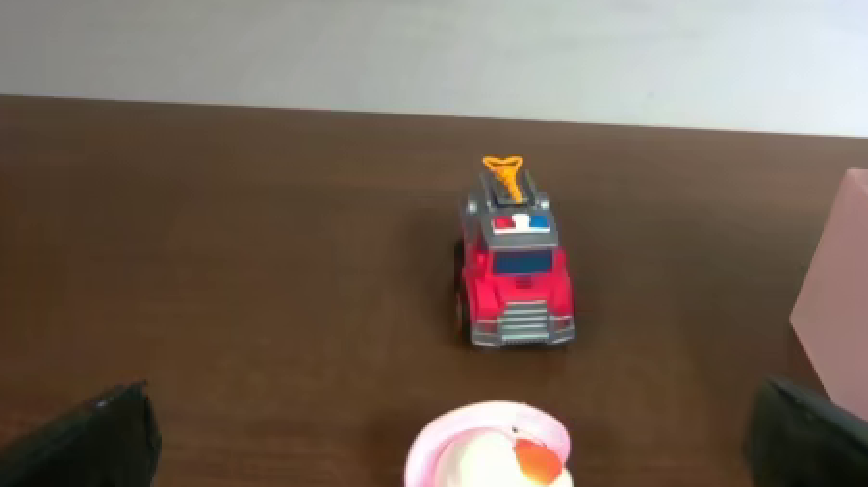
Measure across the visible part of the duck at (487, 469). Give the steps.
Actual size: about 6.4 cm
Edge pixels: (405, 469), (568, 469)
Size in pixels = 568 - 405 = 163 px
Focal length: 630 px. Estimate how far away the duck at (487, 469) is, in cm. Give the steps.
Distance = focal length * actual size / size in pixels = 630 * 6.4 / 163 = 24.7 cm
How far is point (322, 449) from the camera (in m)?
0.29
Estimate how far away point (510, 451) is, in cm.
23.3
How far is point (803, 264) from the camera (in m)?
0.42
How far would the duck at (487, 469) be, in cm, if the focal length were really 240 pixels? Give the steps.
Distance = focal length * actual size / size in pixels = 240 * 6.4 / 163 = 9.4 cm
